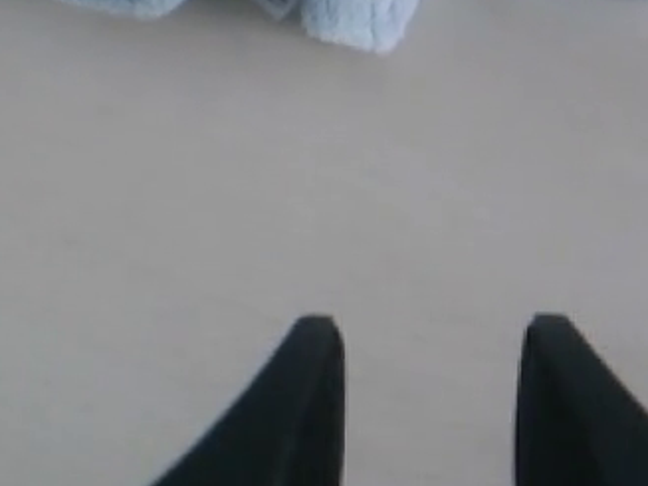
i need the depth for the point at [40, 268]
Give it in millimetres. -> 253 millimetres
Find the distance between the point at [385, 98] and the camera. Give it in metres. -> 0.237 metres
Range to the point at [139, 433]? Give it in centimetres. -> 23.6 centimetres
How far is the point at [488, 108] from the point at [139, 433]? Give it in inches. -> 4.3 inches
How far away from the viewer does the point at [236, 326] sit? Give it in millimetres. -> 234 millimetres
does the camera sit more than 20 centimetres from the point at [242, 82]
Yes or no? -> yes
